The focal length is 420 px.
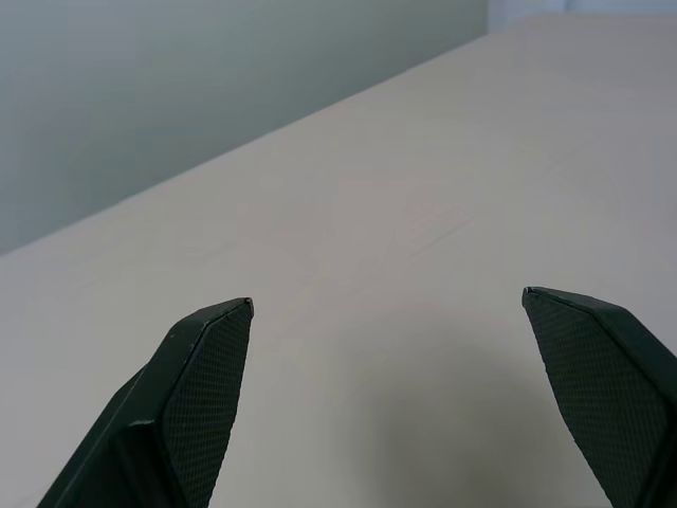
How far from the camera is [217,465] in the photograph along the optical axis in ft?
0.252

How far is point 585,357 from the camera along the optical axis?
3.06 inches

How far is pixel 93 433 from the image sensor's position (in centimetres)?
5.9

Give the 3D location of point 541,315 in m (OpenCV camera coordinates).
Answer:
(0.047, 0.014, 0.096)

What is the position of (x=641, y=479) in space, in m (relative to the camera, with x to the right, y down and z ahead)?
(0.047, 0.035, 0.064)

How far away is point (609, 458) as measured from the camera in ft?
0.233

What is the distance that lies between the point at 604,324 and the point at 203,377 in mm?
71

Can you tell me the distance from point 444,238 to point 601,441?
0.930 feet

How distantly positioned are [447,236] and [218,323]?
294mm

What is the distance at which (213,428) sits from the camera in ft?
0.247

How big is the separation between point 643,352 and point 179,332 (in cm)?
7.9

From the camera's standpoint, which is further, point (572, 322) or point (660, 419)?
point (572, 322)

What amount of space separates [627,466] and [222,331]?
0.074 meters

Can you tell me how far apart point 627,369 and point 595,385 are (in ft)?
0.034

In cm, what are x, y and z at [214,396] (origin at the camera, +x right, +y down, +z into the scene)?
(-2.3, 2.6, 7.6)

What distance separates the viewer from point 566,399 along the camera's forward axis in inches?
3.35

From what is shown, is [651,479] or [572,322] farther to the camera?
[572,322]

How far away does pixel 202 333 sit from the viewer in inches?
2.95

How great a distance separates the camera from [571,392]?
0.083 meters

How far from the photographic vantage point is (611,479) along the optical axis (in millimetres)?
70
